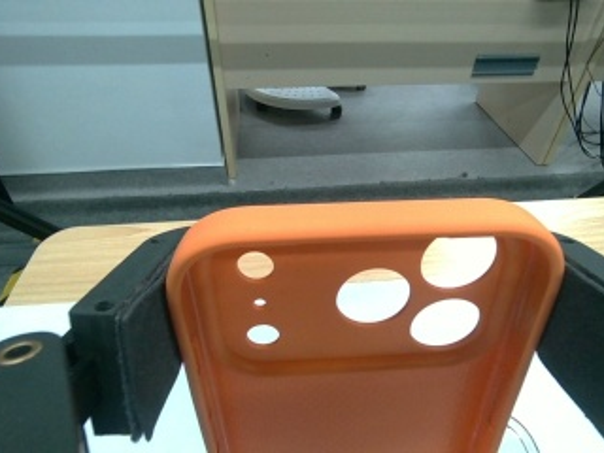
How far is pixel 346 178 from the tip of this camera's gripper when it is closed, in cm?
142.0

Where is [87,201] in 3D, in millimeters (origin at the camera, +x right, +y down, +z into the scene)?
(-714, -85, 1382)

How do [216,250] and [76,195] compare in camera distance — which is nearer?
[216,250]

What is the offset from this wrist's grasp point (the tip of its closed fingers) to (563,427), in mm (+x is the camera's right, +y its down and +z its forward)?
(115, 91, 83)

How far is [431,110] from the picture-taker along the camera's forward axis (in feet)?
6.25

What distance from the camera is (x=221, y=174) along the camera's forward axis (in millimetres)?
1445

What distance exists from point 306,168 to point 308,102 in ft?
1.23

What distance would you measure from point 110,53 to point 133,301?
127.9cm

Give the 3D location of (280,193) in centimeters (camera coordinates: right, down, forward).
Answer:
(-7.5, -11.6, 144.3)

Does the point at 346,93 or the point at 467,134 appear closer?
the point at 467,134

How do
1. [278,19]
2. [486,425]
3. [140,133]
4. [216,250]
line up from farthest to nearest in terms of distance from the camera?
[140,133]
[278,19]
[486,425]
[216,250]

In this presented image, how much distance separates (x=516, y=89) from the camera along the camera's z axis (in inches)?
65.58

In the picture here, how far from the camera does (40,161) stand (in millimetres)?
1342

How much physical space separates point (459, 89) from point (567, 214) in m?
1.96

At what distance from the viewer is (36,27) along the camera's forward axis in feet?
3.55

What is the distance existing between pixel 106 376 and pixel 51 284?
0.28m

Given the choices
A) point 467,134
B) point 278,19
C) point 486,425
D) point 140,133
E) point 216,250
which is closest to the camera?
point 216,250

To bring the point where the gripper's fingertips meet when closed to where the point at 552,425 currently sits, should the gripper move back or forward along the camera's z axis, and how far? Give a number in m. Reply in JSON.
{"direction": "forward", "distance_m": 0.083}

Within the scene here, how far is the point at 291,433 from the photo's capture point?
98 mm

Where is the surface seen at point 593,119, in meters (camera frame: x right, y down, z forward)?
(1.063, -0.389, 1.449)

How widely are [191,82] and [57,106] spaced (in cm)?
40.3

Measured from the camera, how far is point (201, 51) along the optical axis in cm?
115.4

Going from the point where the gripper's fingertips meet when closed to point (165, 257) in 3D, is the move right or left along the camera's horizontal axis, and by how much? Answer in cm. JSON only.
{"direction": "left", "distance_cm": 4.0}

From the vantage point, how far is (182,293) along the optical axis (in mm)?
72

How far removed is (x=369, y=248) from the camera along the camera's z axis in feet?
0.24

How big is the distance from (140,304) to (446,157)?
5.521ft

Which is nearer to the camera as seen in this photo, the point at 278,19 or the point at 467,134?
the point at 278,19
